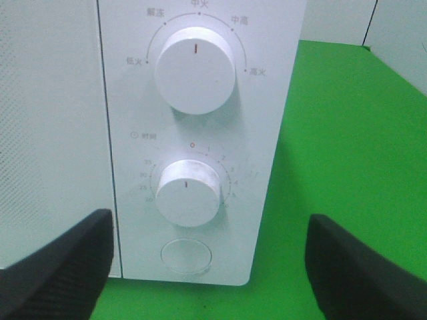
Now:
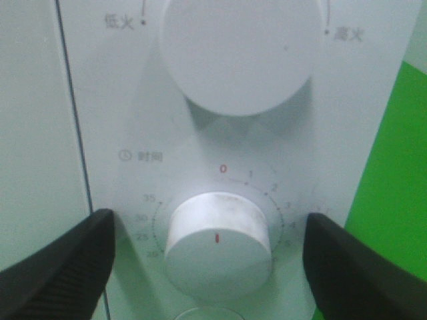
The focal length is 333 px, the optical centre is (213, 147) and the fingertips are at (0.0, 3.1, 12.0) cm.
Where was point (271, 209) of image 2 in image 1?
[222, 172]
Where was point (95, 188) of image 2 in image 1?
[116, 155]
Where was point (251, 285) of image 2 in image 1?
[207, 215]
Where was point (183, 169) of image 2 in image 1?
[168, 145]
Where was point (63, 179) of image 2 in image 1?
[97, 150]
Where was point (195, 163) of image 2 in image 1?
[175, 141]
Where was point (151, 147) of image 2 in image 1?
[150, 130]
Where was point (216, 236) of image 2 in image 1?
[185, 183]
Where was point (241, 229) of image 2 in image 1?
[200, 179]
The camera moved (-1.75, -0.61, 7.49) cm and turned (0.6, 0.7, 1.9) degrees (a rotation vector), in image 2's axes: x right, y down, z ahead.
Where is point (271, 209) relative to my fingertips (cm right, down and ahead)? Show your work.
Same point in image 1: (222, 172)
Lens distortion: small
Without the rotation = (222, 172) rotated by (-0.6, -0.7, -1.9) degrees = (219, 175)
Parallax in x = 219 − 271 = -52 px
Pixels from centre = 219 − 213 = 6 px
Depth = (focal length × move right − pixels from centre × move ahead) / parallax = (333 × (-1.75) − 6 × 7.49) / (-52) = (-582.75 − 44.94) / (-52) = -627.69 / (-52) = 12.1 cm
Right of the camera = (x − centre x) × depth / focal length = (271 − 213) × 12.1 / 333 = 2.1 cm
Down from the camera = (y − centre y) × depth / focal length = (209 − 147) × 12.1 / 333 = 2.3 cm
From the fingertips = (right, down, depth) − fingertips = (2.1, 2.3, 12.1) − (0.0, 3.1, 12.0) = (2.1, -0.8, 0.1) cm
Between the fingers? maybe
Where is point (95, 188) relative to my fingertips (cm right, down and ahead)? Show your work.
Same point in image 1: (116, 155)
Lens distortion: small
Without the rotation = (116, 155) rotated by (-0.6, -0.7, -1.9) degrees = (112, 162)
Parallax in y = 162 − 188 = -26 px
Pixels from centre = 162 − 147 = 15 px
Depth = (focal length × move down − pixels from centre × move ahead) / parallax = (333 × (-0.61) − 15 × 7.49) / (-26) = (-203.13 − 112.35) / (-26) = -315.48 / (-26) = 12.1 cm
Right of the camera = (x − centre x) × depth / focal length = (95 − 213) × 12.1 / 333 = -4.3 cm
Down from the camera = (y − centre y) × depth / focal length = (188 − 147) × 12.1 / 333 = 1.5 cm
From the fingertips = (right, down, depth) − fingertips = (-4.3, 1.5, 12.1) − (0.0, 3.1, 12.0) = (-4.3, -1.6, 0.1) cm
Between the fingers? maybe
